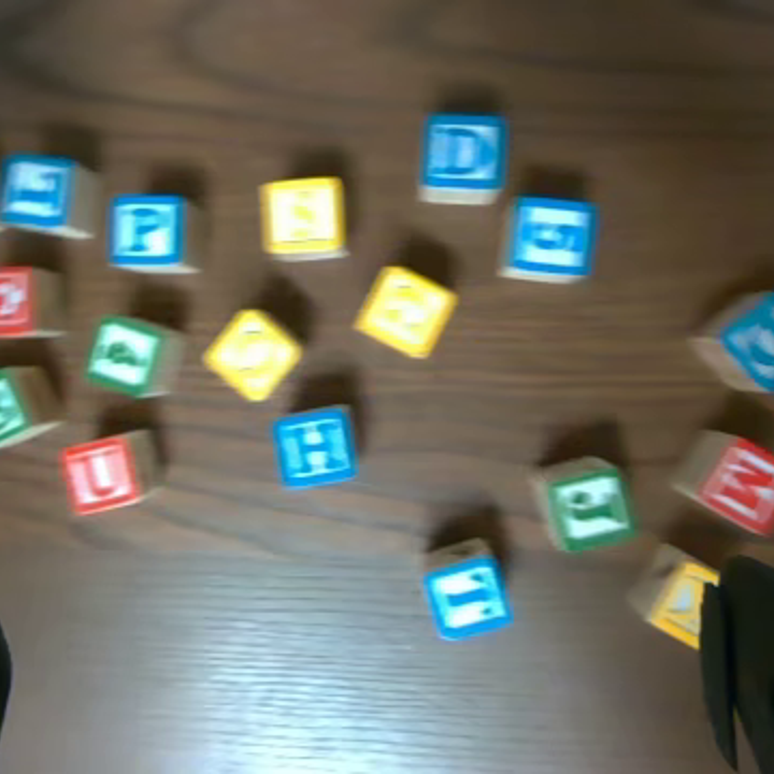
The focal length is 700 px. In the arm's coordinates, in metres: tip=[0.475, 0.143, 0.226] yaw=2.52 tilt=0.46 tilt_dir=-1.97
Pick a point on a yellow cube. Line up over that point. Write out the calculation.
Yellow cube: at (252, 353)
Going straight down, the gripper lands at: (390, 467)
Gap right in the picture ≈ -0.058 m
Gap up in the picture ≈ 0.050 m
Picture right, in the arm's axes = (cos(yaw), sin(yaw)) = (cos(2.52), sin(2.52)) = (-0.813, 0.582)
Picture up, in the arm's axes = (-sin(yaw), cos(yaw)) = (-0.582, -0.813)
Move = gap right × picture right + gap up × picture up = -0.058 × (-0.813, 0.582) + 0.050 × (-0.582, -0.813) = (0.018, -0.074) m
Target = tip + move = (0.475, 0.143) + (0.018, -0.074) = (0.493, 0.069) m
Length of the move = √(0.018² + (-0.074)²) = 0.076 m
Already lined up (within 0.02 m)? 0.076 ≥ 0.02, so no
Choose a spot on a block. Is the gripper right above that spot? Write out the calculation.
Block: at (760, 342)
Going straight down, the gripper lands at: (390, 467)
Gap right in the picture ≈ 0.148 m
Gap up in the picture ≈ 0.056 m
Picture right, in the arm's axes = (cos(yaw), sin(yaw)) = (cos(2.52), sin(2.52)) = (-0.813, 0.582)
Picture up, in the arm's axes = (-sin(yaw), cos(yaw)) = (-0.582, -0.813)
Move = gap right × picture right + gap up × picture up = 0.148 × (-0.813, 0.582) + 0.056 × (-0.582, -0.813) = (-0.153, 0.041) m
Target = tip + move = (0.475, 0.143) + (-0.153, 0.041) = (0.322, 0.184) m
Length of the move = √((-0.153)² + 0.041²) = 0.158 m
Lined up (within 0.02 m)? 0.158 ≥ 0.02, so no
